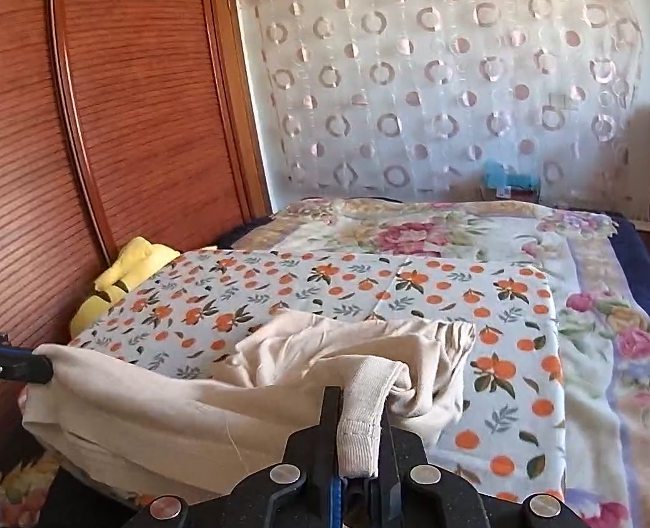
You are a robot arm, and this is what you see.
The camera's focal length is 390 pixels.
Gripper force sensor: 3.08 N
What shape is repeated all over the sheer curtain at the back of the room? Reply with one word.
Circles
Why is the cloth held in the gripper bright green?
It isn't green; it's beige.
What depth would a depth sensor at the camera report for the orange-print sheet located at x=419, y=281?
The orange-print sheet located at x=419, y=281 lies at roughly 543 mm from the camera.
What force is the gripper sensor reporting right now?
3.08 N
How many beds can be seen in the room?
Just one
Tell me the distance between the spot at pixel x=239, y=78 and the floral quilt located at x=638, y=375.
The distance separating the spot at pixel x=239, y=78 and the floral quilt located at x=638, y=375 is roughly 2438 mm.
